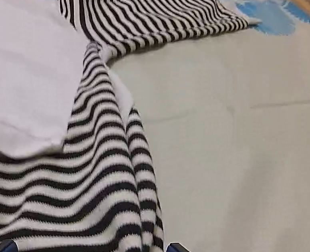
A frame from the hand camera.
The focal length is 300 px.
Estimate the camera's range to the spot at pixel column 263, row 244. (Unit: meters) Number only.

0.219

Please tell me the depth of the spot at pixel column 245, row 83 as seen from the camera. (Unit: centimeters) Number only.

38.0

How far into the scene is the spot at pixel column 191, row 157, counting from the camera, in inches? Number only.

10.5

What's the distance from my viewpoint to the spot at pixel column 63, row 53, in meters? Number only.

0.344

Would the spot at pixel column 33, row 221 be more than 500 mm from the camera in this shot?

nope

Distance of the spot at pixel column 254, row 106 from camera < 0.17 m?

nope

